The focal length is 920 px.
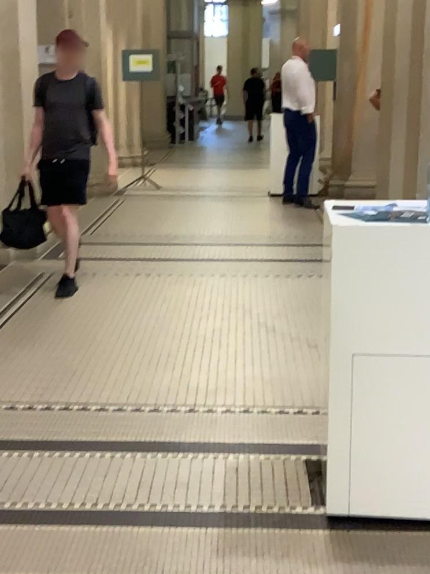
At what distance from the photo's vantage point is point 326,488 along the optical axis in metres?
3.07

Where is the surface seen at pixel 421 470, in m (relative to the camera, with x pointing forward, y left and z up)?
(2.98, -0.66, -0.59)

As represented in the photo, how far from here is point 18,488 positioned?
3330 millimetres

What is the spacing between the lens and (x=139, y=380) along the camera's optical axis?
4.52 meters

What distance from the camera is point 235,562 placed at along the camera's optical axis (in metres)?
2.83

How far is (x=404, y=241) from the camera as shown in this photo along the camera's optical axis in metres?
2.84

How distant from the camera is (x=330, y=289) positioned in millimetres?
2901

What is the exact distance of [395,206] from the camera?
301cm

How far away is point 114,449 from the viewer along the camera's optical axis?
12.1 feet

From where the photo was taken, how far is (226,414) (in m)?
4.09
